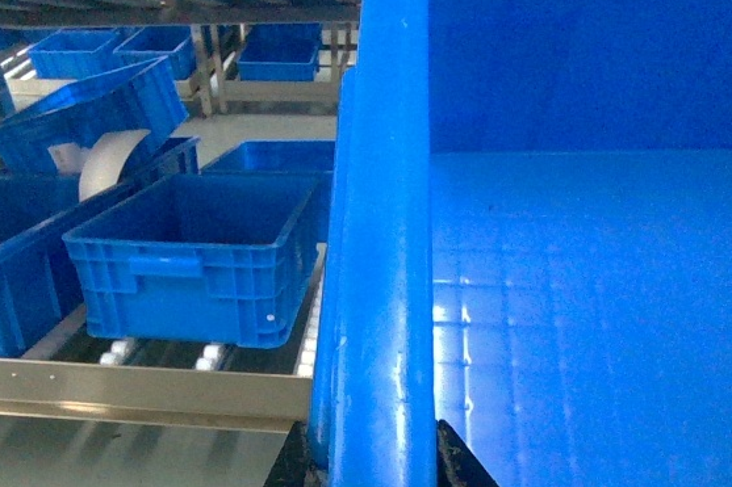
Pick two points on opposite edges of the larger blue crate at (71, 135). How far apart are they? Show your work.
Actual size ~ 36.6 cm
Edge pixels: (1, 157), (180, 102)
Apparent size = sqrt((180 - 1)**2 + (157 - 102)**2) = 187 px
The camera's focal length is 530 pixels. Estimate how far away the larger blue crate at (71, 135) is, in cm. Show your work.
Distance = focal length * actual size / apparent size = 530 * 36.6 / 187 = 103.7 cm
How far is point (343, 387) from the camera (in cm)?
8.3
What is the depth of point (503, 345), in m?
0.25
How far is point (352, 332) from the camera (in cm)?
8.7
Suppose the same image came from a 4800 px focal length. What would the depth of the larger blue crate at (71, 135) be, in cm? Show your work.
Distance = focal length * actual size / apparent size = 4800 * 36.6 / 187 = 939.5 cm
